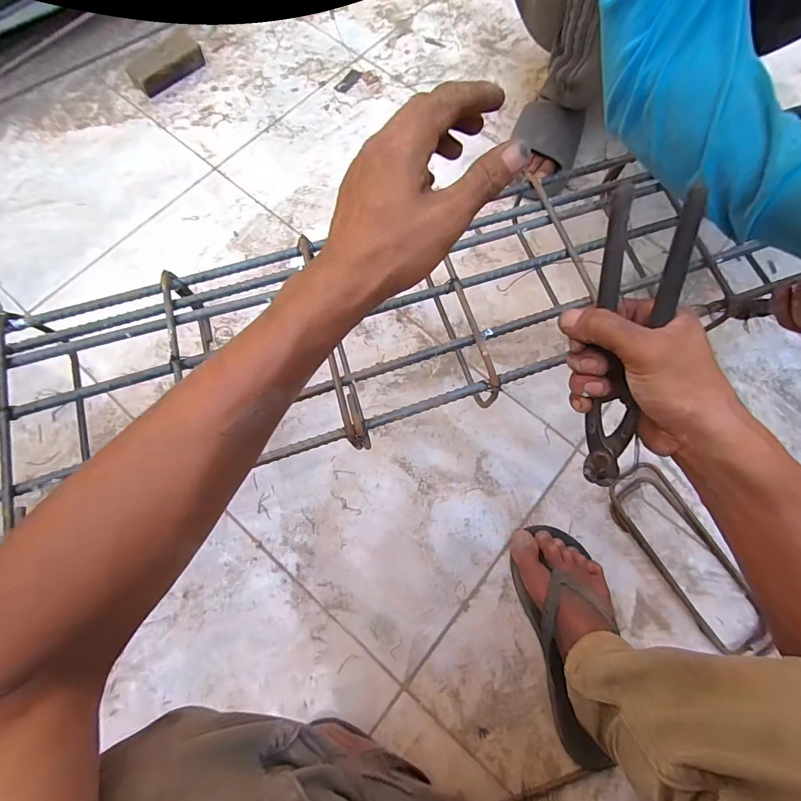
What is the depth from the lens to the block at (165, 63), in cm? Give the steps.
Edges: (133, 83), (198, 43)
Real size across the view ~ 15.3 cm
Size in the image = sqrt((198 - 133)**2 + (83 - 43)**2) = 76 px
Focal length ~ 390 px
Distance from the camera = focal length * real size / size in the image = 390 * 15.3 / 76 = 78.5 cm
